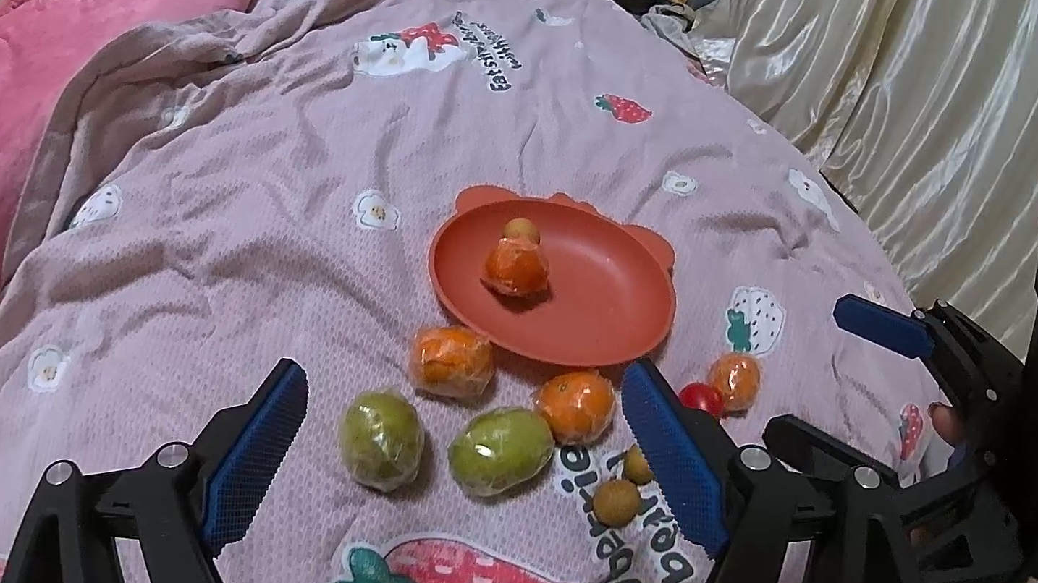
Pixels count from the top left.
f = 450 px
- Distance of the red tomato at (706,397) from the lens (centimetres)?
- 22.6 cm.
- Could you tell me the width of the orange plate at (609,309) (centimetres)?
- 15.6 cm.
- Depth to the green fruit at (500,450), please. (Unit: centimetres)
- 19.0 cm.
